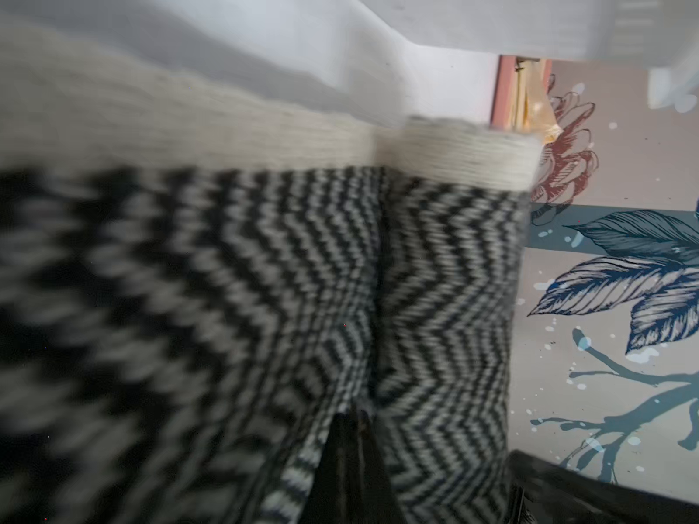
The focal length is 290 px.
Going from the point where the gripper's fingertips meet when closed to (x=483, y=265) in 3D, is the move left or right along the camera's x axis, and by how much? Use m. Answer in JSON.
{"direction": "right", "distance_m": 0.045}

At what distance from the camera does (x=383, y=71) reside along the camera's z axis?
0.132m

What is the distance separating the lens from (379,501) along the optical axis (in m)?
0.061

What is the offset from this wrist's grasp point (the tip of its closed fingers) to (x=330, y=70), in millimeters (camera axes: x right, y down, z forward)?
(-7, -113, 9)

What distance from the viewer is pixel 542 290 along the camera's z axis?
0.616 meters

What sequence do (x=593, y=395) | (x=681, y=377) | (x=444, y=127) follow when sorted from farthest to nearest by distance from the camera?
(x=593, y=395)
(x=681, y=377)
(x=444, y=127)

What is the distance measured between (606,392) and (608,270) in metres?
0.230

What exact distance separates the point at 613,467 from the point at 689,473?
10.5 centimetres

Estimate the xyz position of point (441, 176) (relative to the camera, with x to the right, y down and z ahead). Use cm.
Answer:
(3.0, -2.6, 9.4)

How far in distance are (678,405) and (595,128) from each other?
0.481 m

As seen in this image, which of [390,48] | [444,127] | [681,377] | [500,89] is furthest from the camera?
[681,377]

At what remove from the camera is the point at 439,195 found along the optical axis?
0.311 feet

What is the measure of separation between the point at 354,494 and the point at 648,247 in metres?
0.680

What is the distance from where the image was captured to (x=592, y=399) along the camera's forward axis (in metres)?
0.601

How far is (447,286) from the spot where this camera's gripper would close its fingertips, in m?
0.053

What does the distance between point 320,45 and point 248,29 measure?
3.0cm

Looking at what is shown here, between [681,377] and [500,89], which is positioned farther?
[681,377]

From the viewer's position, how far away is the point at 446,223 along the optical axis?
0.096 metres

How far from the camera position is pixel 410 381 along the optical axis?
0.105 meters

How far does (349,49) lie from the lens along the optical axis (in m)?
0.111

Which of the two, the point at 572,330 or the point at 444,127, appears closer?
the point at 444,127

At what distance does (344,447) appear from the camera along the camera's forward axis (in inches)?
2.97

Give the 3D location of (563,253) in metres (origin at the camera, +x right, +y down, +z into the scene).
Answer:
(0.422, -0.015, 0.582)

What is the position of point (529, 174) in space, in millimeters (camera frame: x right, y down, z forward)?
(58, -26, 95)

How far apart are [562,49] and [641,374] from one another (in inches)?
26.87

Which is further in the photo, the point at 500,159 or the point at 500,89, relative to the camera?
the point at 500,89

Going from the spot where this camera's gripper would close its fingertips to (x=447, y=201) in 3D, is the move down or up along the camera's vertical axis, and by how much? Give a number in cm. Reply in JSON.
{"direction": "up", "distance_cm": 6.7}
